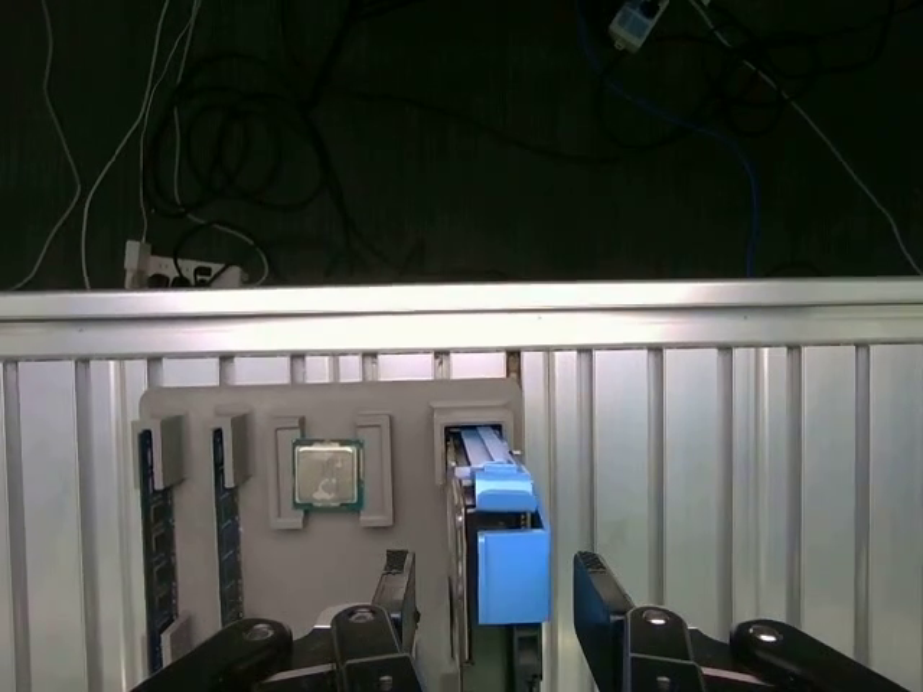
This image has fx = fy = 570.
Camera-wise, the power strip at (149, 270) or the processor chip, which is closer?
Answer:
The processor chip
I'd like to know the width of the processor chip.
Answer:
About 3.4 centimetres
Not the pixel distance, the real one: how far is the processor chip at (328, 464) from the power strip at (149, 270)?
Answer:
About 101.0 centimetres
